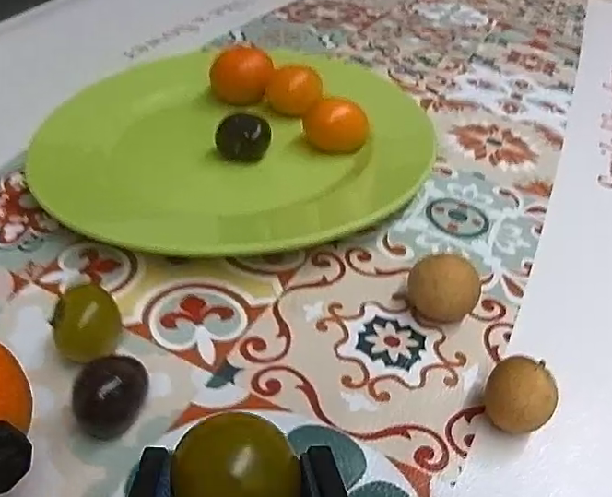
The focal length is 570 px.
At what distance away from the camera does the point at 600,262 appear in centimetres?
25.7

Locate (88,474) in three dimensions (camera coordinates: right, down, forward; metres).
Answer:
(-0.069, 0.072, 0.163)

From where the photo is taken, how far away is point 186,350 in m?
0.205

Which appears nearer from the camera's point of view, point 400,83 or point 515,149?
point 515,149

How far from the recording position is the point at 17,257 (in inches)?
9.56

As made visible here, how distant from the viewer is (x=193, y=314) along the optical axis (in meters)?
0.218

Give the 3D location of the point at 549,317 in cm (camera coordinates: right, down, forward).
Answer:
(10.5, 2.7, 22.7)

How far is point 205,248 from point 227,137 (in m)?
0.089

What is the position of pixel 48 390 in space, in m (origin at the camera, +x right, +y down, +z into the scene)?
(-0.094, 0.051, 0.188)

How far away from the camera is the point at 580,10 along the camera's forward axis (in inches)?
26.12

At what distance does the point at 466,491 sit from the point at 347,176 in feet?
0.543

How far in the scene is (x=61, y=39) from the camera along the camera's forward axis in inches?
19.22

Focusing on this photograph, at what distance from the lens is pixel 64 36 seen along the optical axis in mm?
497

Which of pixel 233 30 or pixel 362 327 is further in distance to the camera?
pixel 233 30

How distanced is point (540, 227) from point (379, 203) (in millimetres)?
94

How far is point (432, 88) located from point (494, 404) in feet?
0.901

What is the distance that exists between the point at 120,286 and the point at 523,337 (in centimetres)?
16.8

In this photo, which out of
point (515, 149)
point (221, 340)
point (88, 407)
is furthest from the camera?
point (515, 149)

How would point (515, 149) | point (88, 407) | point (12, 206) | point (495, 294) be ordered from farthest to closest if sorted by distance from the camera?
point (515, 149)
point (12, 206)
point (495, 294)
point (88, 407)

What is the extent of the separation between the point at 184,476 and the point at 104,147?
9.52 inches

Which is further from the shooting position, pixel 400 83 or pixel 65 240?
pixel 400 83

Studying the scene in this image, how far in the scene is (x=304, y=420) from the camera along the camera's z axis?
18.5 centimetres

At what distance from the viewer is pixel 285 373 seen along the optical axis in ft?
0.655
